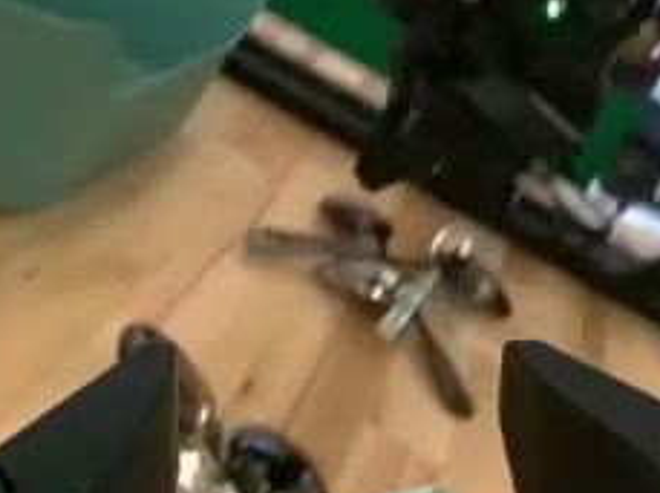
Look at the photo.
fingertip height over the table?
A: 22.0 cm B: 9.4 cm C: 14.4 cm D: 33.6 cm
A
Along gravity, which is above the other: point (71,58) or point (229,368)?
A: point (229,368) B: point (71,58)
B
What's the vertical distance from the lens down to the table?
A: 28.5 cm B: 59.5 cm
A
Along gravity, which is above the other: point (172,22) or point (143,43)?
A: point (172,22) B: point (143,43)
A
